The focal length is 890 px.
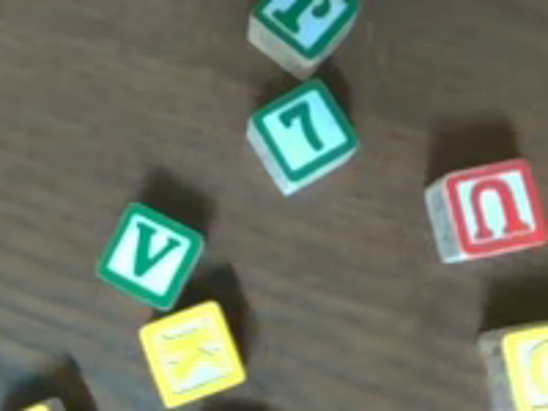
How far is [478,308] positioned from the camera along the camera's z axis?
1.171ft

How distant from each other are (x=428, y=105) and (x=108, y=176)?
0.129m

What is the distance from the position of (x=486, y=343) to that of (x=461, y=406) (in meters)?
0.027

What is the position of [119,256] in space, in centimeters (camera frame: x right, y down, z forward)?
(-5.7, 1.8, 32.0)

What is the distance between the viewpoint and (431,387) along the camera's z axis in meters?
0.352

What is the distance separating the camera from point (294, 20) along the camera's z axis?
1.103 feet

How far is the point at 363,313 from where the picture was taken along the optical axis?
0.354m

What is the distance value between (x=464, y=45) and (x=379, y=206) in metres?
0.073

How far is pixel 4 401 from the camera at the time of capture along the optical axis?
339 mm

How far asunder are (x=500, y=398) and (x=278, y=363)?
79mm

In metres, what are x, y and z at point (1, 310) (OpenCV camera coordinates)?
(-0.109, 0.042, 0.344)

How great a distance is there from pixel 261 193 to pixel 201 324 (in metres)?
0.064

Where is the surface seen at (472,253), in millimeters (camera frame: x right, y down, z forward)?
(67, 16, 329)

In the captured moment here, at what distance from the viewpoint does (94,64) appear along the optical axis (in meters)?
0.359

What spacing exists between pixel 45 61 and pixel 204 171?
8.0 cm

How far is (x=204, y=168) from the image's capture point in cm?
35.7

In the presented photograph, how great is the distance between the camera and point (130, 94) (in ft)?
1.177

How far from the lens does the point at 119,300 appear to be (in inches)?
13.69
